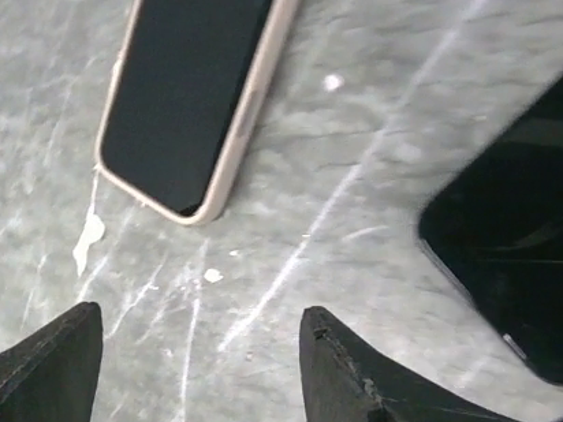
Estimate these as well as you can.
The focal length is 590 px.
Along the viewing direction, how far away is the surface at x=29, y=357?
9.9 cm from the camera.
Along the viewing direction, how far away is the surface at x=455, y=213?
19.6 cm from the camera.
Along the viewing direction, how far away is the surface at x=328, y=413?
10.7 cm from the camera.
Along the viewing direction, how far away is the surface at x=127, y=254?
28.5 cm from the camera.
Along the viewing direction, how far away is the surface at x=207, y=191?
24.3 cm from the camera.
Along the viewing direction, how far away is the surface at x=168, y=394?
27.2 cm from the camera.
